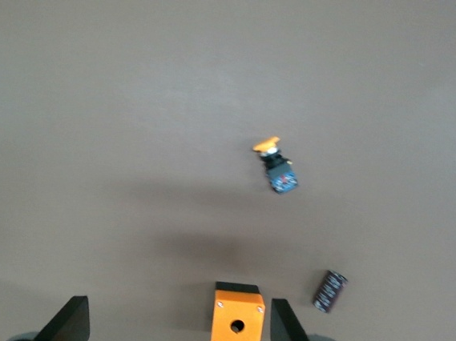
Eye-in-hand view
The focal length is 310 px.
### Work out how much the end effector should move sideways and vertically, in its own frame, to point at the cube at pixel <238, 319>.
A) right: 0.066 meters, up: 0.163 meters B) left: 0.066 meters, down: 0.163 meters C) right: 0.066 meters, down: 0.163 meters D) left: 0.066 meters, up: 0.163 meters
C) right: 0.066 meters, down: 0.163 meters

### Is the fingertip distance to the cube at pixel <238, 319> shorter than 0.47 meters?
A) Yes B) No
A) Yes

